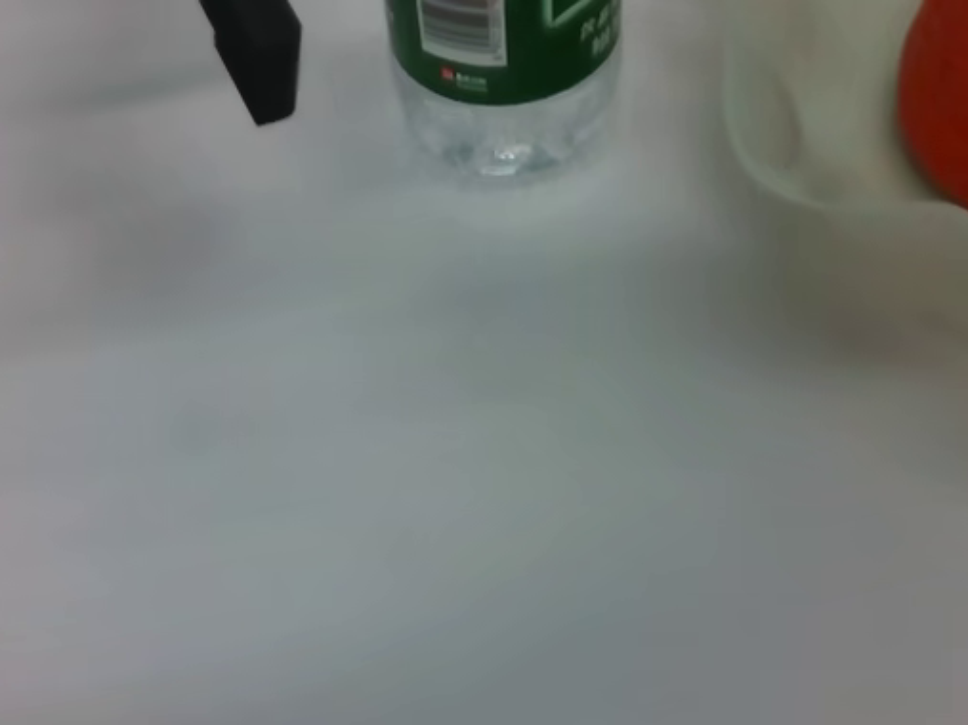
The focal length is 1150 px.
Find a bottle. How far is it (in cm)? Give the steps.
Location: (506, 81)
Edge pixels: (399, 89), (615, 89)
Size in pixels = 615 - 399 = 216 px
True size ≈ 5.5 cm
Depth = focal length * true size / size in pixels = 1150 * 5.5 / 216 = 29.3 cm
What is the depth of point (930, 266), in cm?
25.8
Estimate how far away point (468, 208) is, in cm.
30.4
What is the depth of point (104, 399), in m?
0.277
